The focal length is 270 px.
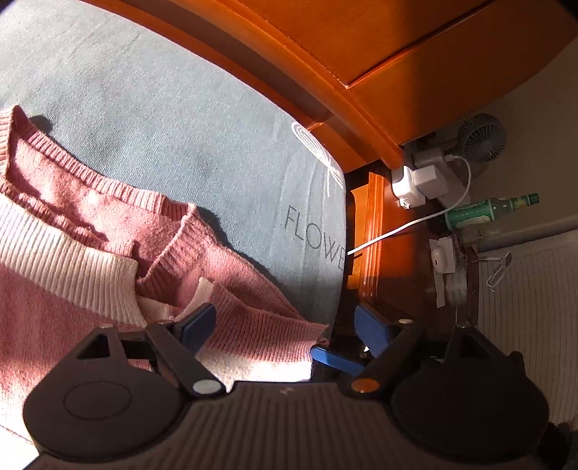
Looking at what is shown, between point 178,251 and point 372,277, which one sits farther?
point 372,277

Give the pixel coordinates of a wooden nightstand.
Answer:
(408, 232)

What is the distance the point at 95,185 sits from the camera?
0.159m

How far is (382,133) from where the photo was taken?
293 millimetres

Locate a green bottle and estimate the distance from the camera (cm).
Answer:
(487,212), 41.9 cm

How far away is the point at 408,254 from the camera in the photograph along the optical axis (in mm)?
388

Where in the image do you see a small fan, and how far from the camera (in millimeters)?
(482,139), 349 millimeters

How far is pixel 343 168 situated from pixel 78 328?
37.1 centimetres

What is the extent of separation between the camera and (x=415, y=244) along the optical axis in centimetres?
40.9

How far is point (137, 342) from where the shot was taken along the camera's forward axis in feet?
0.289

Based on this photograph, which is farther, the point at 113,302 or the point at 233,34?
the point at 233,34

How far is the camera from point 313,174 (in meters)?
0.320

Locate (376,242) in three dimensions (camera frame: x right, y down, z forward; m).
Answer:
(0.119, -0.001, 0.343)

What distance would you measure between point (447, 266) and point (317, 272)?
32.3 cm

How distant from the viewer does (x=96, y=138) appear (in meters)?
0.165

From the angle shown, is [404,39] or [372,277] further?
[372,277]

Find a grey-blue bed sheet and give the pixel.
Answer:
(162, 108)

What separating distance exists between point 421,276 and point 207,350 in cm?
36.8

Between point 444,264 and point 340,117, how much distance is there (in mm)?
343

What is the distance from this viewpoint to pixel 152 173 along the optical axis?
19.3 centimetres

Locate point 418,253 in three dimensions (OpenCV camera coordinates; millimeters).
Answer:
(221, 17, 414)
